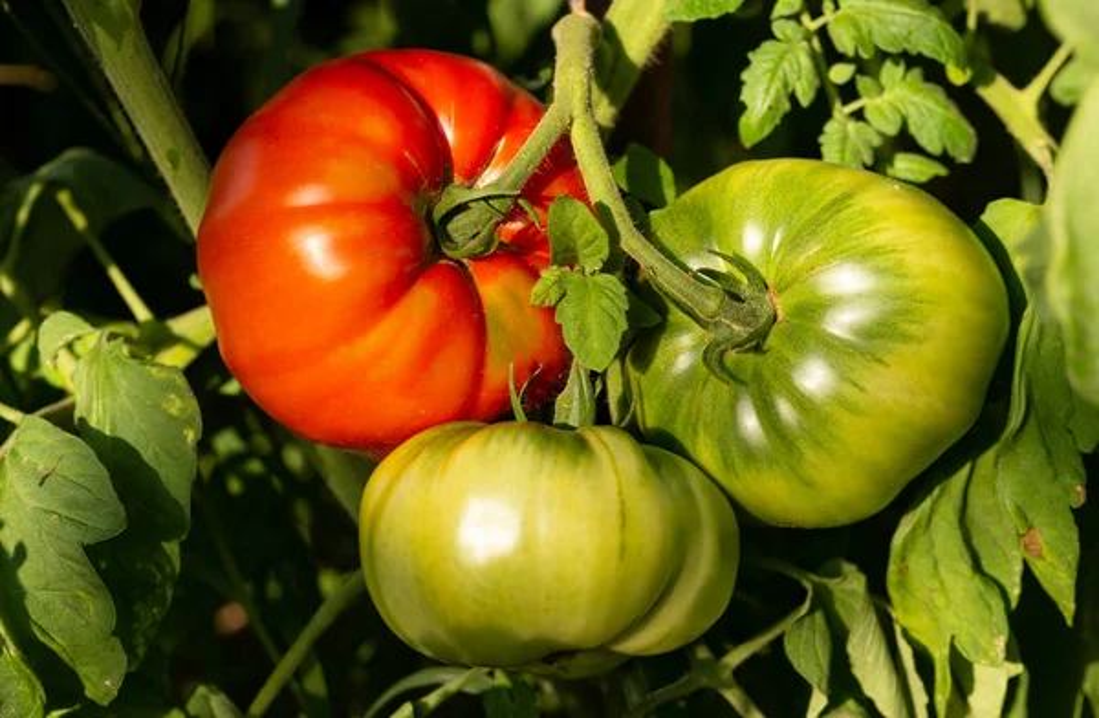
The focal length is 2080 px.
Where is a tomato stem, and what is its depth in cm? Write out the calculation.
Position in the image: (663, 271)
Opposite edges: (554, 30), (737, 348)
Size in pixels = √((737 - 554)² + (348 - 30)²) = 367 px
Actual size ≈ 9.2 cm
Depth = focal length × actual size / size in pixels = 2080 × 9.2 / 367 = 52.1 cm
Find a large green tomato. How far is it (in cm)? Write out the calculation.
Position in the image: (826, 343)
Opposite edges: (731, 493), (914, 189)
Size in pixels = √((914 - 731)² + (493 - 189)²) = 355 px
Actual size ≈ 8.9 cm
Depth = focal length × actual size / size in pixels = 2080 × 8.9 / 355 = 52.1 cm
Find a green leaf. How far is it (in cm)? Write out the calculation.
Position in the image: (143, 477)
Opposite edges: (118, 341), (140, 660)
Size in pixels = √((140 - 118)² + (660 - 341)²) = 320 px
Actual size ≈ 8.5 cm
Depth = focal length × actual size / size in pixels = 2080 × 8.5 / 320 = 55.2 cm
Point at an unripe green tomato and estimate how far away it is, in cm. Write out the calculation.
Position in the image: (543, 546)
Opposite edges: (363, 535), (737, 561)
Size in pixels = √((737 - 363)² + (561 - 535)²) = 375 px
Actual size ≈ 8.8 cm
Depth = focal length × actual size / size in pixels = 2080 × 8.8 / 375 = 48.8 cm
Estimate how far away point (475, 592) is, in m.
0.483
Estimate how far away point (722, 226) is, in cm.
54.2
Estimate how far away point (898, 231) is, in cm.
51.4
